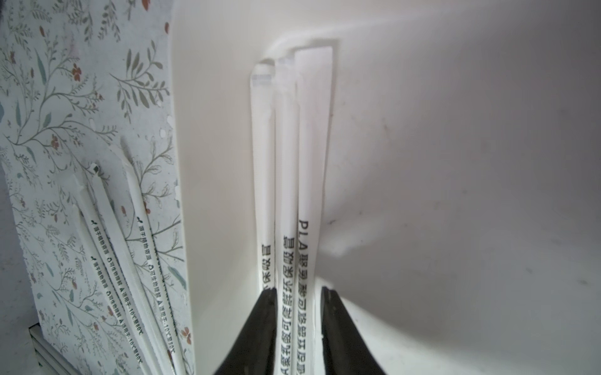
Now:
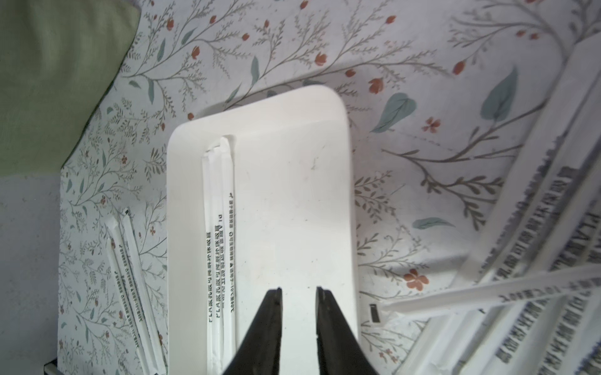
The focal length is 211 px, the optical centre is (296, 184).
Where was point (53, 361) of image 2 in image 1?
[37, 326]
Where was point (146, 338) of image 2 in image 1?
[150, 354]
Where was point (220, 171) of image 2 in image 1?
[307, 117]
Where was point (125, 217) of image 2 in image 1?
[95, 176]
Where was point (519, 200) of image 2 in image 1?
out of view
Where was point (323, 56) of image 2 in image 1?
out of view
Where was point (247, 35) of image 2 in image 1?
out of view
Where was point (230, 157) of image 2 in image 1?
[338, 80]
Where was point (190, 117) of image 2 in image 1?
out of view
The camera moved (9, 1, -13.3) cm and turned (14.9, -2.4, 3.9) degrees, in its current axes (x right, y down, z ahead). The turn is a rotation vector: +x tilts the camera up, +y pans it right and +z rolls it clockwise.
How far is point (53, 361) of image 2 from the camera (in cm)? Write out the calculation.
Match in image 1: (37, 326)
Lens distortion: small, but non-square pixels can throw off triangulation
Depth by eye ≈ 46.1 cm
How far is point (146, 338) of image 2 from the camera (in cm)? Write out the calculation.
Match in image 1: (150, 354)
Lens distortion: small, but non-square pixels can throw off triangulation
Depth by eye ≈ 29.4 cm
